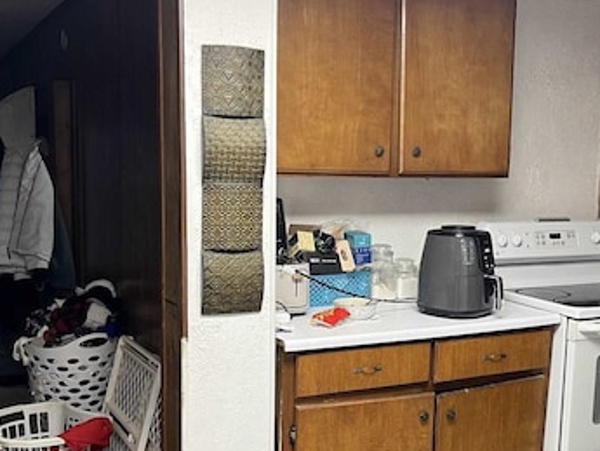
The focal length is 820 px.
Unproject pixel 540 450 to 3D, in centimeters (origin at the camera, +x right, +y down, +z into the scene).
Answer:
(91, 85, 301)

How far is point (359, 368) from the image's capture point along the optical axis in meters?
2.61

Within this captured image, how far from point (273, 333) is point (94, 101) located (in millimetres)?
1766

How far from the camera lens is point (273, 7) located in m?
2.42

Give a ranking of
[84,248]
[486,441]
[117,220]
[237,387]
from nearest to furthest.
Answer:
[237,387]
[486,441]
[117,220]
[84,248]

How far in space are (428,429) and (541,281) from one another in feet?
3.41

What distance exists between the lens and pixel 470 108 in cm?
310

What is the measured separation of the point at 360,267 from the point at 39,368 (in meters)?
1.47

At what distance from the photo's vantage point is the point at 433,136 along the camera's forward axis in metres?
3.03

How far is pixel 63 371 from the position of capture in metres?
3.45

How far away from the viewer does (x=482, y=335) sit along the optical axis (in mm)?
2832

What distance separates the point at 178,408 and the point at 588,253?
201 centimetres

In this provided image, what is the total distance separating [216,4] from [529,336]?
158 cm

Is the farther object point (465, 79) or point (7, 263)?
point (7, 263)

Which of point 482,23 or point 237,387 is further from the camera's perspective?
point 482,23

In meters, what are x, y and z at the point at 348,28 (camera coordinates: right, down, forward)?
(0.17, -0.66, 2.82)

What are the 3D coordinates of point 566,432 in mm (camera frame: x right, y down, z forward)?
(976, 758, 2930)

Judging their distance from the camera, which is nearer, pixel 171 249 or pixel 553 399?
pixel 171 249

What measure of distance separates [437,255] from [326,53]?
803mm

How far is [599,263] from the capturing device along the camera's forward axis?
11.9 feet

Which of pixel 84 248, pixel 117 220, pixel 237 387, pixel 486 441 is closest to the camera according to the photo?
pixel 237 387

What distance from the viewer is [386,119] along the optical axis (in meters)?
2.93

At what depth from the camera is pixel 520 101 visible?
3558 mm
